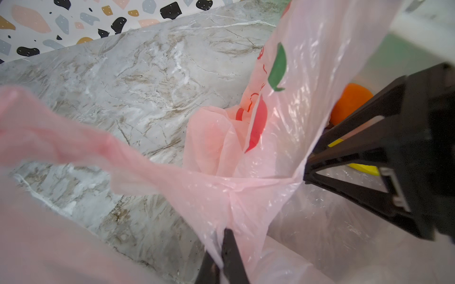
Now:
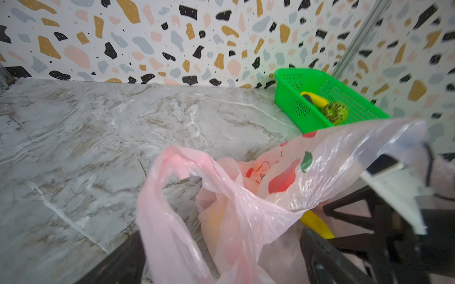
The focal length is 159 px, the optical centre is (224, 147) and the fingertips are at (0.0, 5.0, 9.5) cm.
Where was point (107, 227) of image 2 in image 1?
[95, 210]
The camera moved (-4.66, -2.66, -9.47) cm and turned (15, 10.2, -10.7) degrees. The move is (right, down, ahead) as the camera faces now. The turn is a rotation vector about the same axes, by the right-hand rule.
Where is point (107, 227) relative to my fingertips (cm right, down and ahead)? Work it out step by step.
Match in image 1: (95, 210)
Lens distortion: small
Without the rotation = (95, 210) rotated by (-15, -10.2, 10.7) degrees = (-7, 246)
Shift in x = -7 - 107 = -114 px
Pixels from centre = -7 - 224 = -231 px
Depth = (focal length * move right - pixels from centre * move ahead) / shift = (159 * (-4.66) - (-231) * (-9.47)) / (-114) = (-740.94 - 2187.57) / (-114) = -2928.51 / (-114) = 25.7 cm
Right of the camera ~ -18.9 cm
Down from the camera ~ 12.0 cm
Offset = (right, down, depth) - fingertips = (-18.9, 12.0, 25.7) - (0.0, 5.0, 9.5) = (-18.9, 7.0, 16.2) cm
Would the fingertips close on that exact spot? no
